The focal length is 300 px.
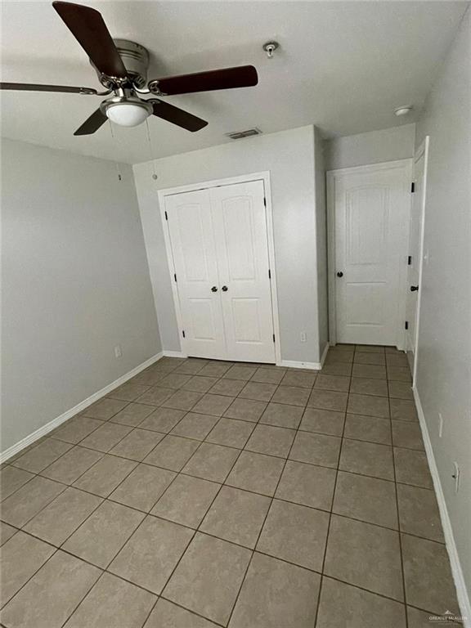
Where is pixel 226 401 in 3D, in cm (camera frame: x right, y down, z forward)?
(-8, 85, 294)

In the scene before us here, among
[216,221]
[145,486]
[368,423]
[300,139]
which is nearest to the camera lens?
[145,486]

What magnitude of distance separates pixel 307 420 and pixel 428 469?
0.87m

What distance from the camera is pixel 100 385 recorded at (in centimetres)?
325

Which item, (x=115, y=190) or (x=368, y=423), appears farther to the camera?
(x=115, y=190)

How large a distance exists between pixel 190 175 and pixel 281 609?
3559 millimetres

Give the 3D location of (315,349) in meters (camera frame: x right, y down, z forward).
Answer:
(0.88, 0.39, 3.33)

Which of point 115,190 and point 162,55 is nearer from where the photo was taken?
point 162,55

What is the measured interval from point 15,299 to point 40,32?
186 cm

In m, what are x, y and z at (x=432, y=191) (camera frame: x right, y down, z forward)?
(1.39, -0.86, 2.14)

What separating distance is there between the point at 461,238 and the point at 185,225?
9.18 feet

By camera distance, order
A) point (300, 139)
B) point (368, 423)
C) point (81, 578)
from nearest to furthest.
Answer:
1. point (81, 578)
2. point (368, 423)
3. point (300, 139)

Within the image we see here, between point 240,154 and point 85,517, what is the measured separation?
327 cm

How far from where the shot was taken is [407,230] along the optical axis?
3332 millimetres

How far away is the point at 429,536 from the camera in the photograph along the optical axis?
151 centimetres

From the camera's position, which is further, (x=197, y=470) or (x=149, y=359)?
(x=149, y=359)

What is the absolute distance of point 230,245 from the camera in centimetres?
340

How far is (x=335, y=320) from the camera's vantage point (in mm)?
3916

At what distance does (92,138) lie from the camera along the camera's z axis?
259cm

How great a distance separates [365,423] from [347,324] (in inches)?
66.9

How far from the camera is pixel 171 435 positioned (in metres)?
2.51

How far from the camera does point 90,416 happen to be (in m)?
2.92

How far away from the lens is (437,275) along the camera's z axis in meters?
1.91
